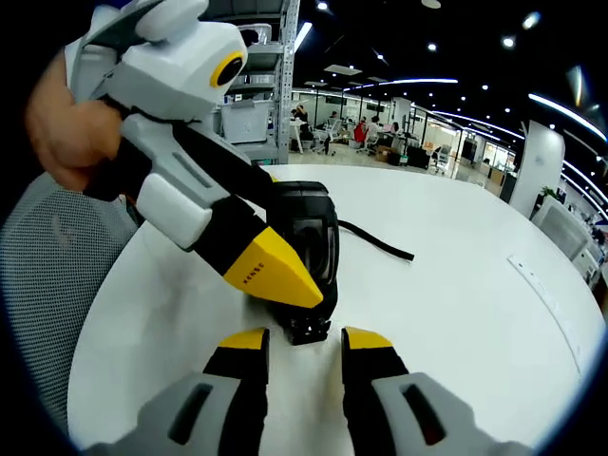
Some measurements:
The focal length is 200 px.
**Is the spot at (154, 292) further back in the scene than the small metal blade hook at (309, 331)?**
yes

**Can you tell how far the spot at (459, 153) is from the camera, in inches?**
186.8 in

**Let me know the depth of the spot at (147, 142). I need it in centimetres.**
5.9 cm

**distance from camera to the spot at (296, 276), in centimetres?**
8.9 cm

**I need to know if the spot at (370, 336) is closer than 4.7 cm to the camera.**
no

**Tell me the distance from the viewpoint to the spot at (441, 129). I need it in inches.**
183.1 in

